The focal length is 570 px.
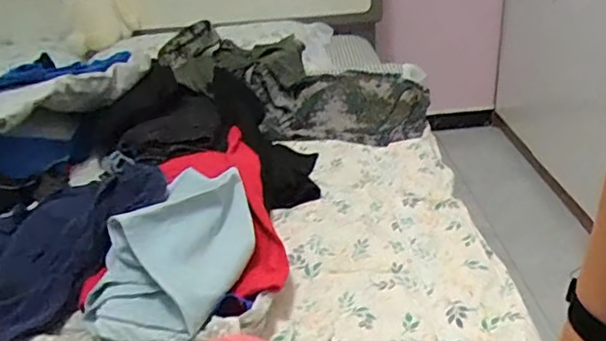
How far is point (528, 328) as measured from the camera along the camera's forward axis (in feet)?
2.45

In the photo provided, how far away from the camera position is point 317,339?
769mm

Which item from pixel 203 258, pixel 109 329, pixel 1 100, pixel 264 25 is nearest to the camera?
pixel 109 329

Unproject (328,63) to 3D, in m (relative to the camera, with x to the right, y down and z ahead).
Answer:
(0.081, -0.335, 1.786)

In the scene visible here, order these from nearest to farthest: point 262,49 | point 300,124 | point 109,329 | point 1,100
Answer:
point 109,329
point 1,100
point 300,124
point 262,49

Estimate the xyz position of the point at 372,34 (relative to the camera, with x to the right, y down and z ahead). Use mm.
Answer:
(241, -475, 1983)

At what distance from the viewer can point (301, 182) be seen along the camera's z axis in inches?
43.26

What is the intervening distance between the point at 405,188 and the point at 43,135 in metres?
0.73

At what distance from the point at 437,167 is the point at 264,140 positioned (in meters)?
0.37

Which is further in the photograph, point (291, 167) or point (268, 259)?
point (291, 167)

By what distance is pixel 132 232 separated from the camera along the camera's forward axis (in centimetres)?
75.8

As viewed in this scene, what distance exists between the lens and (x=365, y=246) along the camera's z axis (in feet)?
3.06

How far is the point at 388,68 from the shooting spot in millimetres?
1475

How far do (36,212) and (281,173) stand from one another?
1.384ft

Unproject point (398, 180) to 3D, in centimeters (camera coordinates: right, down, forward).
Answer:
(18.3, 1.9, 109.1)

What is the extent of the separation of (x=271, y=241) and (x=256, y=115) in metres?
0.49

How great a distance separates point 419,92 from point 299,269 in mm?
651

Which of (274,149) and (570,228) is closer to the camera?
(274,149)

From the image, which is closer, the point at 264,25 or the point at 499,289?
the point at 499,289

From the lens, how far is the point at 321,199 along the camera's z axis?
106.3 cm

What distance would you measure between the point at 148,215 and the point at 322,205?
36.1 centimetres

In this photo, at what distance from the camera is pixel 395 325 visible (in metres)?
0.78

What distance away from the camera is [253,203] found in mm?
932
